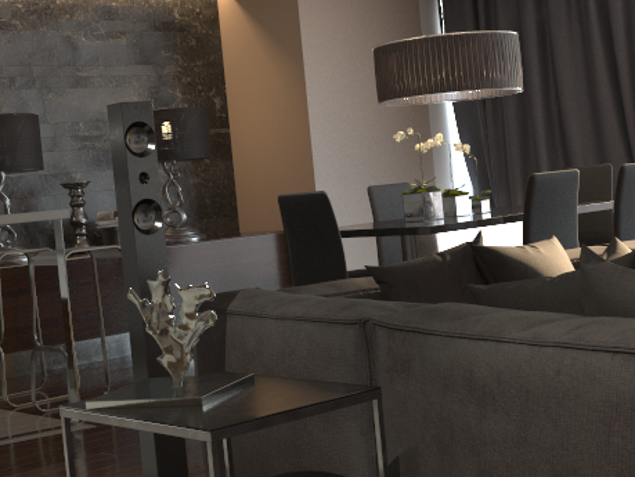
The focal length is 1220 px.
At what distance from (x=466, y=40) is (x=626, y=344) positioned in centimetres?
422

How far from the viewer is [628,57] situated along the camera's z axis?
863cm

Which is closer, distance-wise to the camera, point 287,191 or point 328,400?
point 328,400

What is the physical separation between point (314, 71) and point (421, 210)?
8.78 feet

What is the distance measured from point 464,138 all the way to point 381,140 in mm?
903

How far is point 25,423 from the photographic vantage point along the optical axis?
5881 mm

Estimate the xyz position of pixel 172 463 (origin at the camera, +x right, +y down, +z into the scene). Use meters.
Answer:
(-0.38, 0.59, 3.24)

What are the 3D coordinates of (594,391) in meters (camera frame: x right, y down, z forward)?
(0.51, 0.28, 2.23)

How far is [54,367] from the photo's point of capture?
25.4 feet

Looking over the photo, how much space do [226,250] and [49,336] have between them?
145cm

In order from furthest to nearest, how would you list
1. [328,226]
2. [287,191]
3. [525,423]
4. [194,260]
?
[287,191] > [194,260] > [328,226] > [525,423]

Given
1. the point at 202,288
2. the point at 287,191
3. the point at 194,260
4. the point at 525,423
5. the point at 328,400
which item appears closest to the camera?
the point at 525,423

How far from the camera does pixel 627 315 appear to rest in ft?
8.42

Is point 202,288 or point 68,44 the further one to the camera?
point 68,44

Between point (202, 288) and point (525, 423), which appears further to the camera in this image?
point (202, 288)

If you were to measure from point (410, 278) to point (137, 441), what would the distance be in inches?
72.2

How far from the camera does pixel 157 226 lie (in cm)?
323

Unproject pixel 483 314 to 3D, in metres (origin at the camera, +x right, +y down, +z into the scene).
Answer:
(0.37, 0.17, 2.70)

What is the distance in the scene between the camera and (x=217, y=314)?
367cm

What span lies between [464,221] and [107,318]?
297 cm

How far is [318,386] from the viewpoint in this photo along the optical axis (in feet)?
8.92

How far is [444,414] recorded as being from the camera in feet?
8.59

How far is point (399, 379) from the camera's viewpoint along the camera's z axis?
9.15ft
